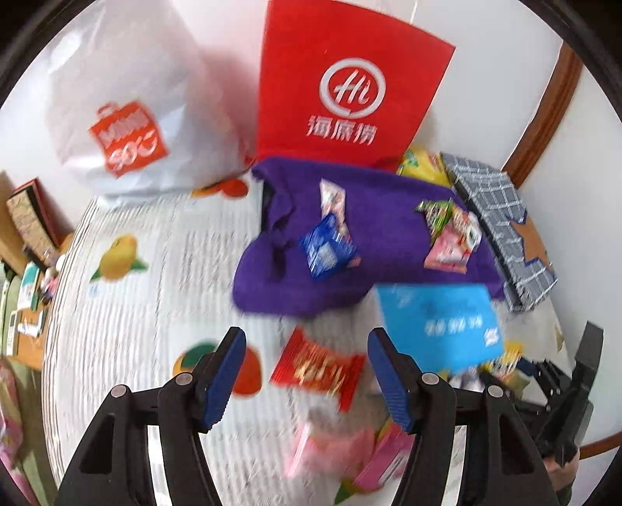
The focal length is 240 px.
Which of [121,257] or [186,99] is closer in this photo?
[186,99]

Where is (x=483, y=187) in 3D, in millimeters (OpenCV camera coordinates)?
(391, -183, 397)

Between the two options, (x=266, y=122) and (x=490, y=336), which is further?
(x=266, y=122)

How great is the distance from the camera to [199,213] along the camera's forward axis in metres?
0.277

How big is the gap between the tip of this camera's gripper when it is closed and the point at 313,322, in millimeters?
99

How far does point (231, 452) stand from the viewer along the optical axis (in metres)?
0.150

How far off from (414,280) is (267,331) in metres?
0.187

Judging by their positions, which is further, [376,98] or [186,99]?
[376,98]

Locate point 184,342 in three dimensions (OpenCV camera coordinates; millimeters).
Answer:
(-114, 67, 194)

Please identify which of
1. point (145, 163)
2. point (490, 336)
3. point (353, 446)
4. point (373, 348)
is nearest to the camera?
point (373, 348)

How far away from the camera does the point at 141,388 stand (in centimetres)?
16.1

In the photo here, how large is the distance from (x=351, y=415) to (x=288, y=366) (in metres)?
0.075

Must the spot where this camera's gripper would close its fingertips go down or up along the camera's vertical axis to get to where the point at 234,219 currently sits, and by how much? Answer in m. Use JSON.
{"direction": "up", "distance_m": 0.098}

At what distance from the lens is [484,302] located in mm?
203

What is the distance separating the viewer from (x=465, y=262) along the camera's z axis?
0.270 m

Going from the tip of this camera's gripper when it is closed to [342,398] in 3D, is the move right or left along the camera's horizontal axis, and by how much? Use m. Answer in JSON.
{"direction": "right", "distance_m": 0.030}

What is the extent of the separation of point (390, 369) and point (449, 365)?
129 millimetres

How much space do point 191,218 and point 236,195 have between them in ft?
0.228

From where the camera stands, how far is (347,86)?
0.226m

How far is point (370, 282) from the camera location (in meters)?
0.261

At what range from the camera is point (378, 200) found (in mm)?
344

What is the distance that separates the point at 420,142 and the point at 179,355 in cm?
55.8

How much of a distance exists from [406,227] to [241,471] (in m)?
0.358

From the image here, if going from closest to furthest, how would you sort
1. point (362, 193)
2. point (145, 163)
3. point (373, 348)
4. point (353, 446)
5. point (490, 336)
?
point (373, 348), point (353, 446), point (490, 336), point (145, 163), point (362, 193)

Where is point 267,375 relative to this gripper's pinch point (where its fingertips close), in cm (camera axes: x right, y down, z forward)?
(-3.5, 5.8, 6.4)

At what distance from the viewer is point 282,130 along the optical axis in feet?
0.911

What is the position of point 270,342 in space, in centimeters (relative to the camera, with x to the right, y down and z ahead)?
(-3.3, 6.7, 21.2)
